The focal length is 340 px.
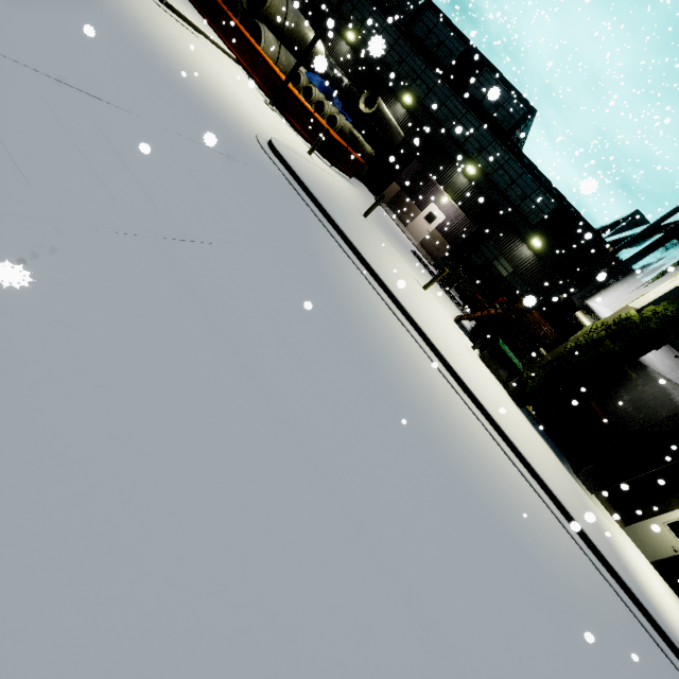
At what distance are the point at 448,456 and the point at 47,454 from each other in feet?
19.5

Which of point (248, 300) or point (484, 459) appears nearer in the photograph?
point (248, 300)

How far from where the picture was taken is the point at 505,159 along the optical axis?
20109 mm

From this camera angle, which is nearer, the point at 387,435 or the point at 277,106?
the point at 387,435

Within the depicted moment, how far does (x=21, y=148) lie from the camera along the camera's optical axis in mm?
3545

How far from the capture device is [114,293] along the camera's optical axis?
325 centimetres

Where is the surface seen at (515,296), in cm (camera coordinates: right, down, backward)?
(1092, -267, -2111)

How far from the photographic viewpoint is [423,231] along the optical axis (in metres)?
24.5

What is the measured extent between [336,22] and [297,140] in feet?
46.6

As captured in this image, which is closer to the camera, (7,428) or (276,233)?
(7,428)

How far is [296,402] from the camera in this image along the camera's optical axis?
4188mm

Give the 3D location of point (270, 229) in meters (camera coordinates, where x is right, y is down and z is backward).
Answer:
(-1.43, -2.26, -6.99)

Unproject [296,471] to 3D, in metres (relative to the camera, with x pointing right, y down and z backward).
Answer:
(-0.45, 1.37, -3.52)

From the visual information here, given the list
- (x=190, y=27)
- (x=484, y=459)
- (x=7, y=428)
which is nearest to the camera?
(x=7, y=428)

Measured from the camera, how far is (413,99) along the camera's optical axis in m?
21.5

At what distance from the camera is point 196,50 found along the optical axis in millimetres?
12477

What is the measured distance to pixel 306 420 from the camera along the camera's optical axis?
4.11 m

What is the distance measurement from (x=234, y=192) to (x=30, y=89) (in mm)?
3169

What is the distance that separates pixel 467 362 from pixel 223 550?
10.3 metres

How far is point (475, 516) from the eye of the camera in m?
5.73

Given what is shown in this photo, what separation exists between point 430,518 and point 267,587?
9.32 ft

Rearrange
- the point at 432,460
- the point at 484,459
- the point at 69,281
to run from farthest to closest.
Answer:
the point at 484,459, the point at 432,460, the point at 69,281

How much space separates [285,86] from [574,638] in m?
19.8
